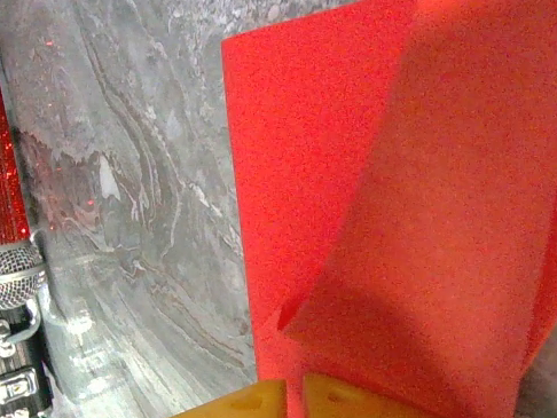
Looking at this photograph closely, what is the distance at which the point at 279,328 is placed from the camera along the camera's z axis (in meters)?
0.099

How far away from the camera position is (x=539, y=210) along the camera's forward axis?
0.052m

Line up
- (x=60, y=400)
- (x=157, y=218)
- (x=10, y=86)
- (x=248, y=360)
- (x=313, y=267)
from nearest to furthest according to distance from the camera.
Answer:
(x=313, y=267) < (x=248, y=360) < (x=157, y=218) < (x=10, y=86) < (x=60, y=400)

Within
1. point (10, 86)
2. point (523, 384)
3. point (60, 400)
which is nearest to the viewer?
point (523, 384)

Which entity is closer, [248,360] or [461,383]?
[461,383]

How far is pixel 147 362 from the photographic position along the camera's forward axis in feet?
0.624

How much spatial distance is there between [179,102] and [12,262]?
252 millimetres

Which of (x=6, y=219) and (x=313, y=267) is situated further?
(x=6, y=219)

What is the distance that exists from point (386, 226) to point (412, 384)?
0.027m

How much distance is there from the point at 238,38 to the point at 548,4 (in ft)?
0.193

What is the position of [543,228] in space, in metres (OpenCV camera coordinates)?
(0.032, 0.002, 0.052)

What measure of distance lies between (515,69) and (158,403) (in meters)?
0.189

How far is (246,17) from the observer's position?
9.1cm

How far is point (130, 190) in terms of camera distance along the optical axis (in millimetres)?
164

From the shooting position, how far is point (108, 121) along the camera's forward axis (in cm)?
16.8

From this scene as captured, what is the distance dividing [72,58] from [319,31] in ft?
0.484

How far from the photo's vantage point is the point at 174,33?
0.380 ft

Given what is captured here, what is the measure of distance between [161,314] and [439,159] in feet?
0.431

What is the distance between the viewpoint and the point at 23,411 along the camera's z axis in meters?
0.420

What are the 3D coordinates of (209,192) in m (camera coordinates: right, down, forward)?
(-0.018, -0.004, 0.118)

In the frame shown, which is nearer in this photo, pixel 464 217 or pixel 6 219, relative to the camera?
pixel 464 217

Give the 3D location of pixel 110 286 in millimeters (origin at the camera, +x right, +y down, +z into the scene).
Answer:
(-79, 37, 211)

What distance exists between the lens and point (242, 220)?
0.103 m
